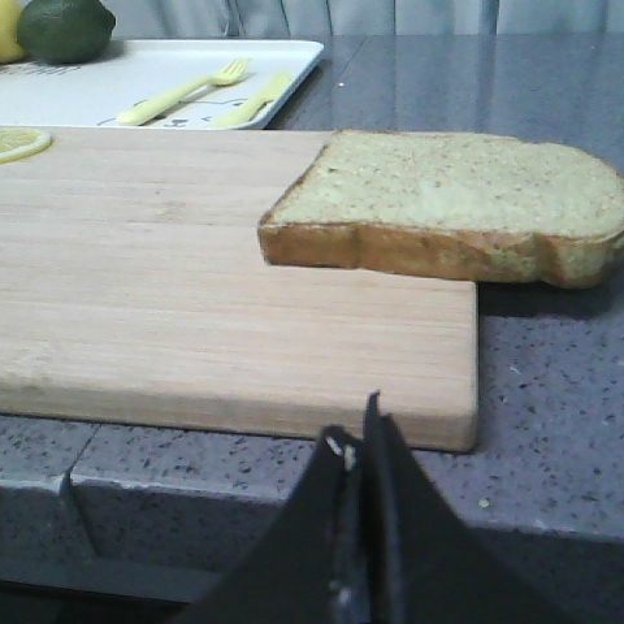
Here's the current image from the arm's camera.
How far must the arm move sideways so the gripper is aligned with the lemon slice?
8.0 in left.
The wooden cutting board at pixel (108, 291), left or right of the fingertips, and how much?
3.8 in left.
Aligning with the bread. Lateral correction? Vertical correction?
1.2 in right, then 0.6 in up.
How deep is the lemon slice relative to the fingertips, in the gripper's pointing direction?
~11.4 in.
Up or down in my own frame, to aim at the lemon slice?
Up.
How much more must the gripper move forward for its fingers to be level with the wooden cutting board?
~5.2 in.
